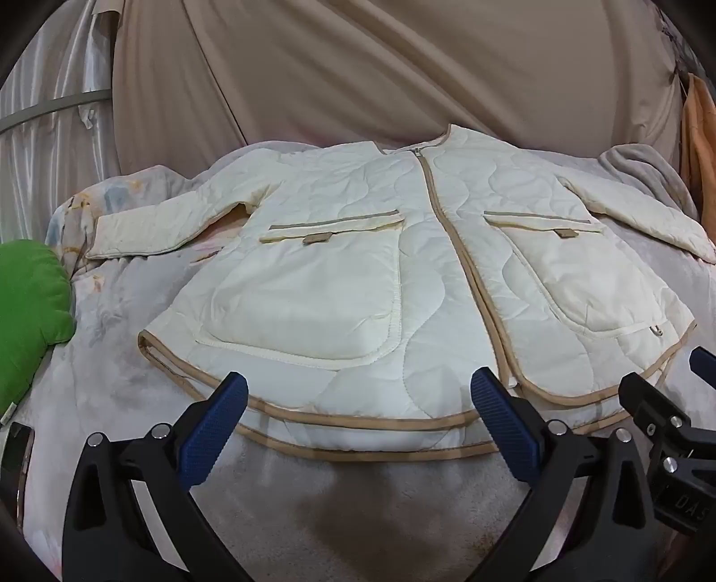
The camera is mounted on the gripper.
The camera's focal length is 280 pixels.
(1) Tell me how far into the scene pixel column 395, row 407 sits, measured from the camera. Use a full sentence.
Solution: The distance from the camera to pixel column 395, row 407 is 0.12 m.
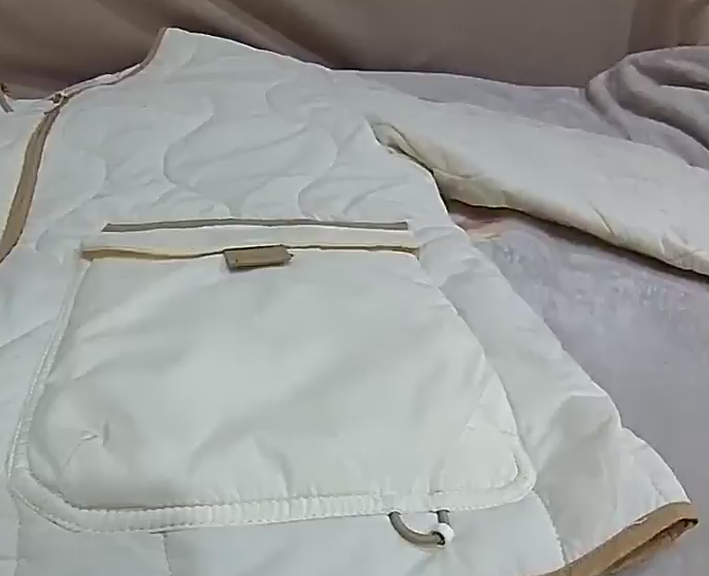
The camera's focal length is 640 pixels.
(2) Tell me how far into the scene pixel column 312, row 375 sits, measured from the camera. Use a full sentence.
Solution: The distance from the camera to pixel column 312, row 375 is 0.19 m.
